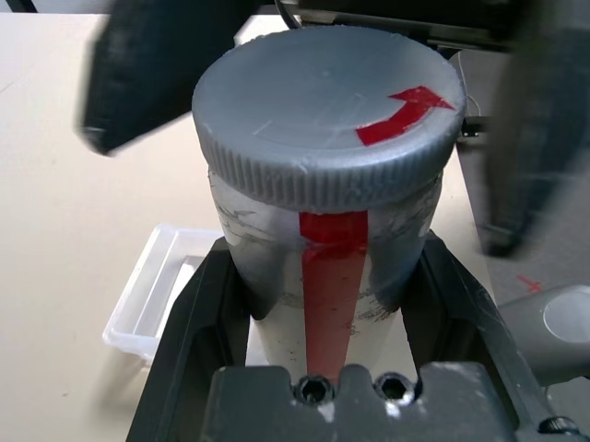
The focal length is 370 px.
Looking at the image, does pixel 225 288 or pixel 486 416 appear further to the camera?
pixel 225 288

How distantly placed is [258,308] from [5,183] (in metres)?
0.364

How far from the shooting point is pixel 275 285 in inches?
3.64

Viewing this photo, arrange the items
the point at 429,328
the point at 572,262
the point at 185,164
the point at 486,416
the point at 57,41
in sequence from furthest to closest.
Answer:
the point at 572,262 > the point at 57,41 > the point at 185,164 > the point at 429,328 > the point at 486,416

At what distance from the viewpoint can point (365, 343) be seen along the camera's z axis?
0.382 feet

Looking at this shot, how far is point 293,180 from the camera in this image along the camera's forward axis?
63mm

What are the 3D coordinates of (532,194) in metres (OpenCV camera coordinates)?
(0.038, -0.005, 0.058)

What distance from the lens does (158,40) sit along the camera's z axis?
0.273ft

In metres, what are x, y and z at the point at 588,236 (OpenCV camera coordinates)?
(0.961, 0.043, 1.184)

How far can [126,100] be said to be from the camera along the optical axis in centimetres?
8.3

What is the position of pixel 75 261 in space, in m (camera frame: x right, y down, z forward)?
(-0.178, 0.031, 0.292)

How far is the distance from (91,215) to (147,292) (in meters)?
0.112

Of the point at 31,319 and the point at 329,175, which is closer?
the point at 329,175

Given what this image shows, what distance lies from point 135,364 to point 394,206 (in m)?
0.228

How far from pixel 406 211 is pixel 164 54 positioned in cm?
6.6

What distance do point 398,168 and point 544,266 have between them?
1287 mm

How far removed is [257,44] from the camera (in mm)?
86

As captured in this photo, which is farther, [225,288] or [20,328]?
[20,328]

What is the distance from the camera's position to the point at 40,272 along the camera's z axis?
0.931 feet

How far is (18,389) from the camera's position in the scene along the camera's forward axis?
22.7cm

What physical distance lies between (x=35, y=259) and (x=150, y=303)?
0.115 metres

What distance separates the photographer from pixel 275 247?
3.14 inches

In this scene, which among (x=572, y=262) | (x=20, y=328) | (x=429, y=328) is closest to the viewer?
(x=429, y=328)
